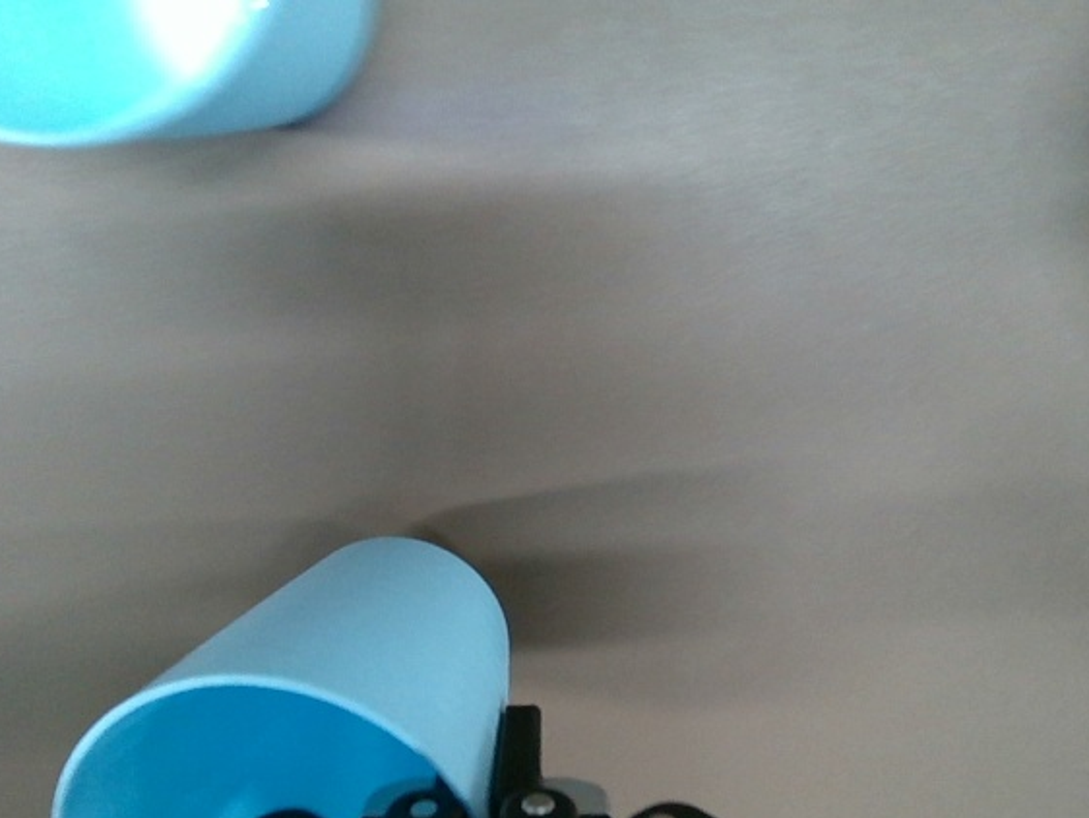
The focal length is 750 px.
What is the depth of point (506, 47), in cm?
17.4
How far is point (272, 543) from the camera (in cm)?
21.8
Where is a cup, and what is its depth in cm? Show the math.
Location: (361, 683)
Edge pixels: (95, 723), (498, 721)
Span in pixels = √((498 - 95)² + (723 - 721)²) = 403 px
Actual span ≈ 7.1 cm
Distance from the camera = focal length · actual span / span in pixels = 750 · 7.1 / 403 = 13.2 cm
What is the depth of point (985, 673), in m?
0.225
